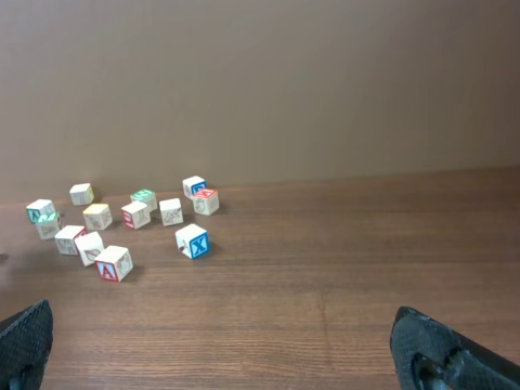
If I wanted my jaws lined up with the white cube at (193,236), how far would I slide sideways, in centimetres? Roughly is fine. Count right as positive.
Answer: -4
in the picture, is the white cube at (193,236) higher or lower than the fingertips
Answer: higher
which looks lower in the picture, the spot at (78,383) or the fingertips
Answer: the spot at (78,383)
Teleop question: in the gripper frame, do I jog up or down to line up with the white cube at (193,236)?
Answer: down
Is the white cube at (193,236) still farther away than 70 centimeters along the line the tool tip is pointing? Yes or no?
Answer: no
